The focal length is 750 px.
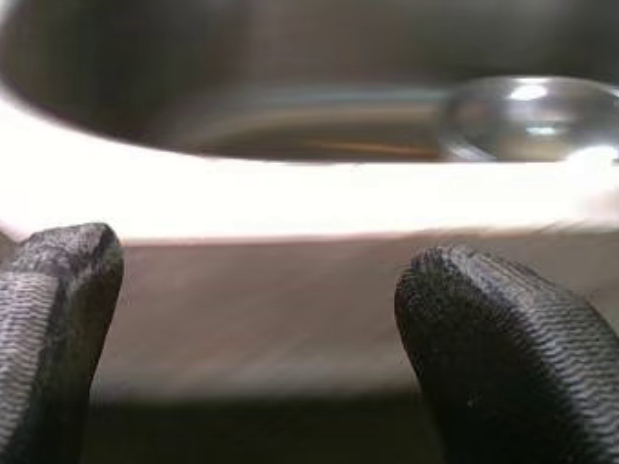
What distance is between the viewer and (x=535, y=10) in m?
0.599

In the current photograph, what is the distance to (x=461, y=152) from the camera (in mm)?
502

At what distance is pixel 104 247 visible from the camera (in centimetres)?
10.0

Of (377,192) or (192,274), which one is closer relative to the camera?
(192,274)

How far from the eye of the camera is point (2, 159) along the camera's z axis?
0.546ft

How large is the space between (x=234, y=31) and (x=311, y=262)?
18.30 inches

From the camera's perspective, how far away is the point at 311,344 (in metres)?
0.119

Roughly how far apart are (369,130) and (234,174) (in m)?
0.459

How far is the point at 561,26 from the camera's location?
23.51 inches

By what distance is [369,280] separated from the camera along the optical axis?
0.134 m

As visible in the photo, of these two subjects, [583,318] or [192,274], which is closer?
[583,318]

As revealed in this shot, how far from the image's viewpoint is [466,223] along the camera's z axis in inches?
5.90

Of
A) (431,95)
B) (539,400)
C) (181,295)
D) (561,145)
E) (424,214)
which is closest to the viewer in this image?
(539,400)

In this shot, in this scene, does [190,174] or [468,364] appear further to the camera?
[190,174]

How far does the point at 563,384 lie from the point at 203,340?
0.204 feet

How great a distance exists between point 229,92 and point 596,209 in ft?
1.505

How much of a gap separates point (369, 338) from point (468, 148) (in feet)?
1.346

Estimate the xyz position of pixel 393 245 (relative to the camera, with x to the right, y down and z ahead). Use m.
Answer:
(0.015, 0.002, 0.143)

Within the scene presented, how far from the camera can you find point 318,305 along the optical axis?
0.127 metres

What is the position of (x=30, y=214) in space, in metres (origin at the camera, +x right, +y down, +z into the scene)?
(-0.057, -0.003, 0.147)

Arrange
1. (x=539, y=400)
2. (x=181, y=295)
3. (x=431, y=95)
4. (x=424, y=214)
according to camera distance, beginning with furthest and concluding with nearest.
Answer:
(x=431, y=95) → (x=424, y=214) → (x=181, y=295) → (x=539, y=400)

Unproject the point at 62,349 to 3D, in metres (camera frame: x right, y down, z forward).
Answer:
(-0.024, 0.011, 0.071)
